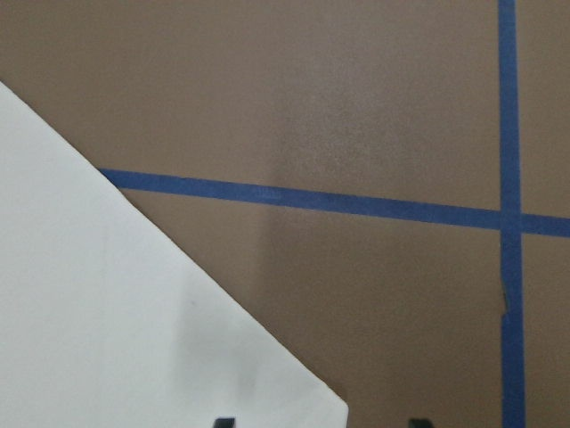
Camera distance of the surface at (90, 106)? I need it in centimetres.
About 23.6 centimetres.
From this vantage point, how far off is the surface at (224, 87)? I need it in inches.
Its depth is about 9.2 inches.
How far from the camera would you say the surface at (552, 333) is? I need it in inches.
I'd say 7.3 inches.
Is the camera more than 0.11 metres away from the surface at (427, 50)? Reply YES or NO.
YES
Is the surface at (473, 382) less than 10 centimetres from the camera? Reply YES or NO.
NO
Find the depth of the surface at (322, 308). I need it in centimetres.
About 19.6 centimetres.
